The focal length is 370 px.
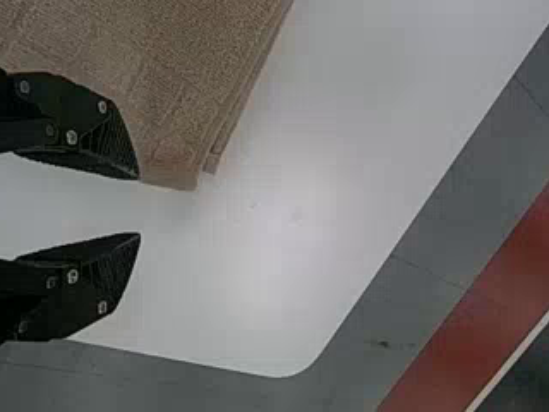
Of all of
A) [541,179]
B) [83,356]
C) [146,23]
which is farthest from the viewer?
[541,179]

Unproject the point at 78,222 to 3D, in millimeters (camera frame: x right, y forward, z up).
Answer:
(-133, 247, -11)

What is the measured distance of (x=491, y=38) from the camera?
0.311m

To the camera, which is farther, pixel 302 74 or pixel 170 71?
pixel 302 74

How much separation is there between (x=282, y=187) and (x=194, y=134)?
0.275 feet

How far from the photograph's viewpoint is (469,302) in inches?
77.25

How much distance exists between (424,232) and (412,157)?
54.30 inches

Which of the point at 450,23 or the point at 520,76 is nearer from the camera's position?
the point at 450,23

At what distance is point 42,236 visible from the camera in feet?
0.794

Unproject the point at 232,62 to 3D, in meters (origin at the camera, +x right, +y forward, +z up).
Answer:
(-0.027, 0.236, 0.091)

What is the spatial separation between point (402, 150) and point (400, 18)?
104 millimetres

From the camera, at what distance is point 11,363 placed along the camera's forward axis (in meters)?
1.134

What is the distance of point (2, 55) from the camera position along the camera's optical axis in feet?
0.625

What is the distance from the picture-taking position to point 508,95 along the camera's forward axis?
145.4 centimetres

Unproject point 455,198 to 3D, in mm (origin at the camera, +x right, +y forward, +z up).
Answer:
(763, 1585, 33)

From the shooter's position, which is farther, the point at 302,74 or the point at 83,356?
the point at 83,356

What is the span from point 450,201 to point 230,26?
5.109 feet

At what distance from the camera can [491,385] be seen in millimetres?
2488

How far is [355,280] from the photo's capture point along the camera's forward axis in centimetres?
36.7

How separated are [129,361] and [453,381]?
1938mm

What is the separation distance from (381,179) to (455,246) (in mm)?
1585

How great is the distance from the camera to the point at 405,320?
181.3cm

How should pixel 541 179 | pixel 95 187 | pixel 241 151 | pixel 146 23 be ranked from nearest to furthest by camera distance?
pixel 146 23 < pixel 95 187 < pixel 241 151 < pixel 541 179
